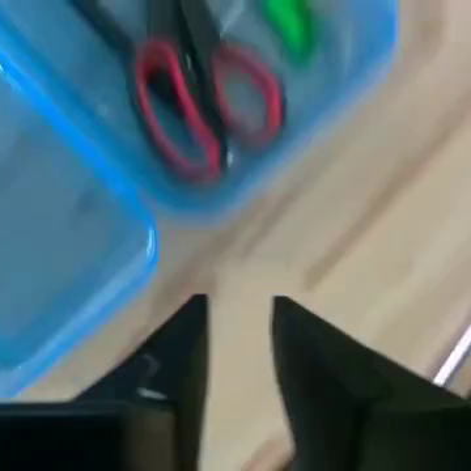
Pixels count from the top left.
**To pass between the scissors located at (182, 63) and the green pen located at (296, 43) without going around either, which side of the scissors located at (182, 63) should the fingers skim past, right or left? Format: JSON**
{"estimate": "right"}

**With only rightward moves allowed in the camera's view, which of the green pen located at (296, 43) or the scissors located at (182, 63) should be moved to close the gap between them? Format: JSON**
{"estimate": "the scissors"}

